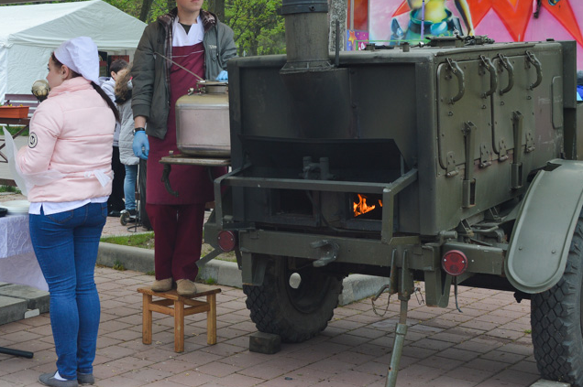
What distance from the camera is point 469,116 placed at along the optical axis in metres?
4.33

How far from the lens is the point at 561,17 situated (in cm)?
1343

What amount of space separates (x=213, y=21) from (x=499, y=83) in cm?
195

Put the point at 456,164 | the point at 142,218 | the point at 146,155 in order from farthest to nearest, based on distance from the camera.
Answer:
the point at 142,218, the point at 146,155, the point at 456,164

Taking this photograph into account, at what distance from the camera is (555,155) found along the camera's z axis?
5292 millimetres

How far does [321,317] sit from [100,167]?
6.18 feet

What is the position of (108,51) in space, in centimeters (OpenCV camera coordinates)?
(-553, -430, 2580)

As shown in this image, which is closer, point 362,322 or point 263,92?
point 263,92

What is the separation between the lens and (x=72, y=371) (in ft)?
15.2

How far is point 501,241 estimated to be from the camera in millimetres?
4392

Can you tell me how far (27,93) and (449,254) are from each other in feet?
72.2

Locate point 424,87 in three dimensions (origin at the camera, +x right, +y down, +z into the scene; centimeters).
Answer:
(62, -49, 401)

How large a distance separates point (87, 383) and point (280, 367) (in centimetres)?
112

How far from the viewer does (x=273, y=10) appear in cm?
3108

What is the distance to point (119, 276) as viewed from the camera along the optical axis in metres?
7.44

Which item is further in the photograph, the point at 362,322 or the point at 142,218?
the point at 142,218

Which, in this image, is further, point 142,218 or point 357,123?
point 142,218

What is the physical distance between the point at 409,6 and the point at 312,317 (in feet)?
32.6

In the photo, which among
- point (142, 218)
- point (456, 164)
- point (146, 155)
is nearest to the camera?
point (456, 164)

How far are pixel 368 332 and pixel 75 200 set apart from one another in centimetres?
231

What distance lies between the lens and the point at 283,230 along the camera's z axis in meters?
4.68

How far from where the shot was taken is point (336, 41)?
13.2ft

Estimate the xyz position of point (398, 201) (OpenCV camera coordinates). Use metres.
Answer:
(0.51, 0.04, 4.18)
